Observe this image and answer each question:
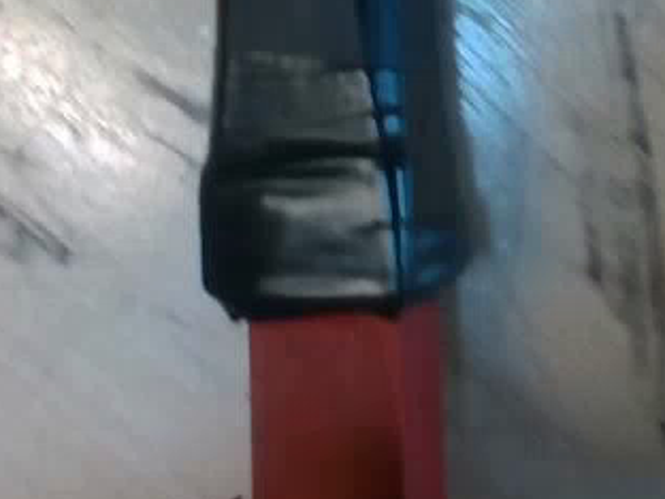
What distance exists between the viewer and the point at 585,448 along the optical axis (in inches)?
6.59

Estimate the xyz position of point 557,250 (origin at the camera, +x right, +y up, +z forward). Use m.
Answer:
(0.029, 0.000, 0.165)

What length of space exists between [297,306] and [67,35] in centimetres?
5.3

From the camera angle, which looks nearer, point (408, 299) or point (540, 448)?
point (408, 299)

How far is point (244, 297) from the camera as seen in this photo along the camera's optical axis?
14.6cm

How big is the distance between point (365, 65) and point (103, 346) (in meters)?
0.061

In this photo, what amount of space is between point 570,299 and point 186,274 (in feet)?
0.165

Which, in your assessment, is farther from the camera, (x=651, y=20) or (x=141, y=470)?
(x=141, y=470)

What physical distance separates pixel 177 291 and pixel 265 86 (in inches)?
1.65

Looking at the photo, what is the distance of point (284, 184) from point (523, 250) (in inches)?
1.51

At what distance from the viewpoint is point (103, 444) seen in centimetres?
17.9

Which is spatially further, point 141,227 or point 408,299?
point 141,227

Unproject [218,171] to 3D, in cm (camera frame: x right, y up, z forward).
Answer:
(-1.2, 0.9, 14.5)

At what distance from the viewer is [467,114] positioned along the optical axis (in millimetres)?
164

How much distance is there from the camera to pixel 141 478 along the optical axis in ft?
0.588

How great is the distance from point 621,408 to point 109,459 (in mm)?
69

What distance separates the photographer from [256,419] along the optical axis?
14.9 cm

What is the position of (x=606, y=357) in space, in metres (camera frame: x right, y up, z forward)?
(0.035, -0.014, 0.165)

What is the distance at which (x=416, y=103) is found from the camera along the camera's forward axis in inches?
5.64

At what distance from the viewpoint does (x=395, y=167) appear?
0.457ft

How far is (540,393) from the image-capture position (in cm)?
16.8
